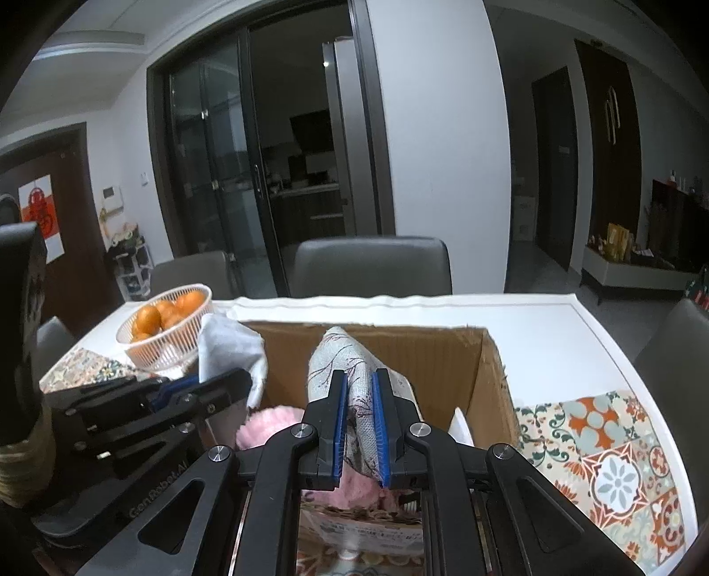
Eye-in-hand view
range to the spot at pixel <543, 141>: 214 centimeters
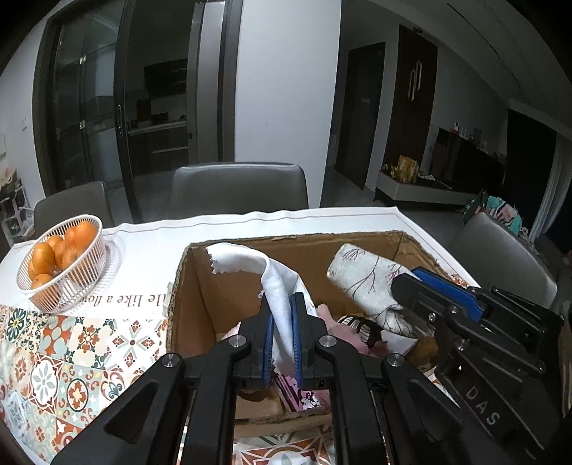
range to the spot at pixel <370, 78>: 206 centimeters
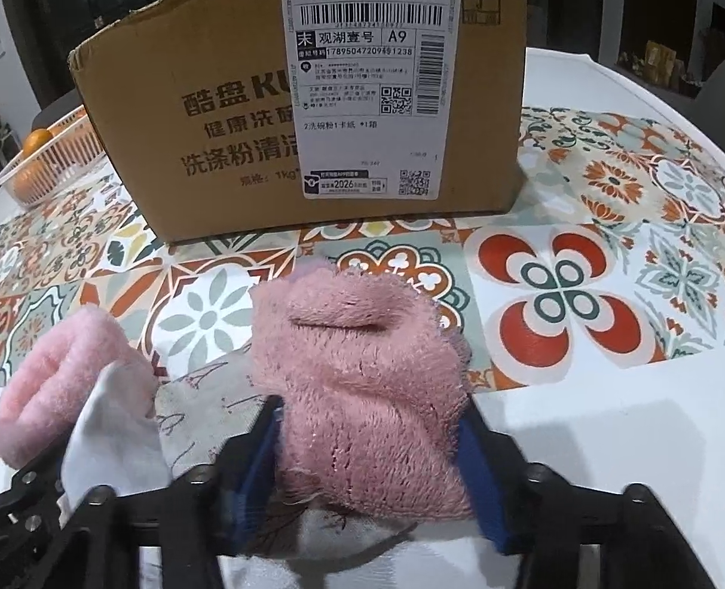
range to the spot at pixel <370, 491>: 9 centimeters
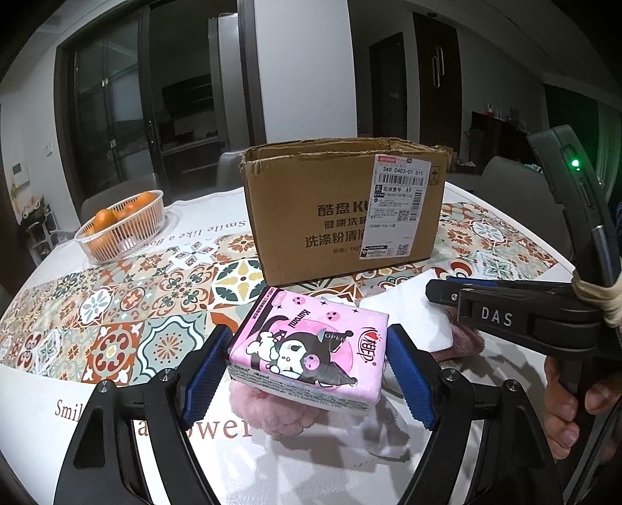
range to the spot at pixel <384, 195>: 24 centimeters
